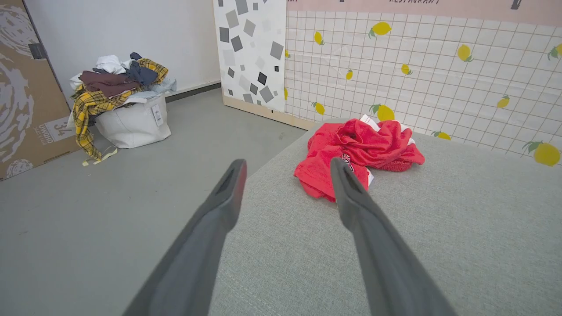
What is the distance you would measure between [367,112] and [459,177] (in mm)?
728

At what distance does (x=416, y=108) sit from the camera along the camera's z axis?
90.9cm

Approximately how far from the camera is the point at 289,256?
259 mm

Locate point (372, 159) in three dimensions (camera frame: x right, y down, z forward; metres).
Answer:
(0.147, 0.014, 0.337)

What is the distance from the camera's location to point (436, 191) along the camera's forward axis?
0.32 meters

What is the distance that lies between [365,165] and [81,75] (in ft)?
4.21

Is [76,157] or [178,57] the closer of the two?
[76,157]

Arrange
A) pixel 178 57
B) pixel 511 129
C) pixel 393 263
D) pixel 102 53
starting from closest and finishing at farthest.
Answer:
pixel 393 263, pixel 511 129, pixel 102 53, pixel 178 57

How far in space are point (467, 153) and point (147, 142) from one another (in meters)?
1.34

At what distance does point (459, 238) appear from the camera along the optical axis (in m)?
0.26

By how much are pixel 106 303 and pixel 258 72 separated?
3.961 ft

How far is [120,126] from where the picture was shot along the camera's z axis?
106.7 centimetres

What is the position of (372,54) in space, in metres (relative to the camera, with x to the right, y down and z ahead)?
(0.398, -0.412, 0.915)

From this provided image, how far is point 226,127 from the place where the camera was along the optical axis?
1.38m

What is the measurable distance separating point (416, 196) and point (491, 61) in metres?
0.77

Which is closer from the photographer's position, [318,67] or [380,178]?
[380,178]

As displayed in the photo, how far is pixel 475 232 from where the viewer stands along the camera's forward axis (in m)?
0.26

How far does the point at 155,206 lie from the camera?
2.677 ft

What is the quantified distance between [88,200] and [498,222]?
48.04 inches

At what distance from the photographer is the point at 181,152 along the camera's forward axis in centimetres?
113.5

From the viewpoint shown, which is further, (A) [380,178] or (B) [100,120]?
(B) [100,120]

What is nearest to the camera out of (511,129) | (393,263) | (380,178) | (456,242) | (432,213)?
(393,263)

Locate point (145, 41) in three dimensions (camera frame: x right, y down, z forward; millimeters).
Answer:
(-896, -726, 1396)
